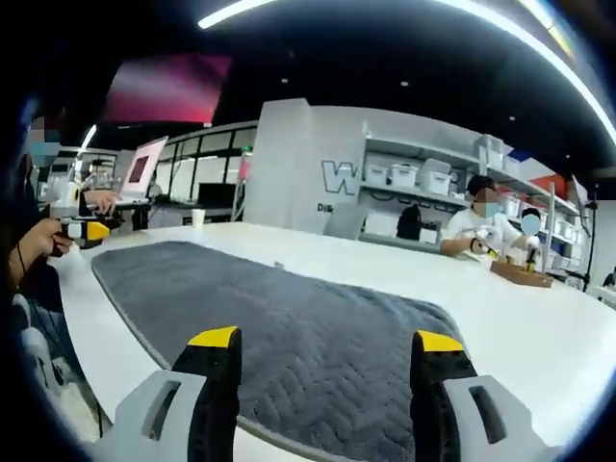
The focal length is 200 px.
Compute the depth of the spot at pixel x=194, y=146 in camera coordinates.
Answer: 4.13 m.
How far does the camera sit from the spot at pixel x=249, y=277?
Answer: 0.36 m.
From where the camera sits, does the spot at pixel x=261, y=242 lie nearer than the spot at pixel x=309, y=205?
Answer: Yes.
